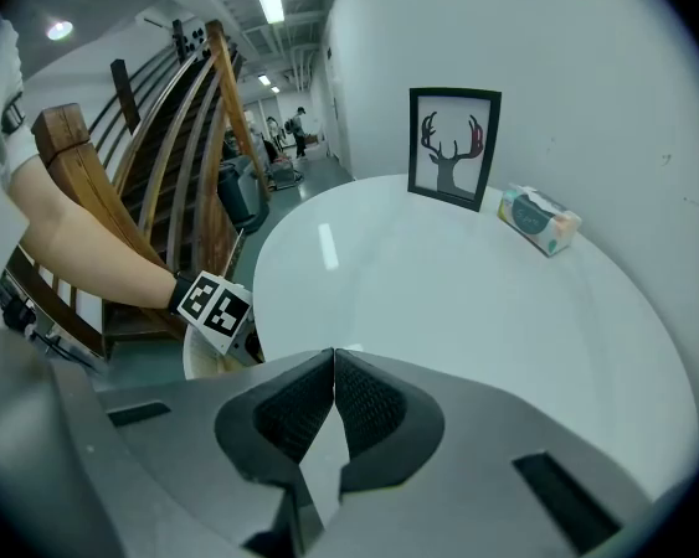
Input: For this image, determine the depth of the white table at (x=462, y=306). (Unit: inches)
Output: 7.4 inches
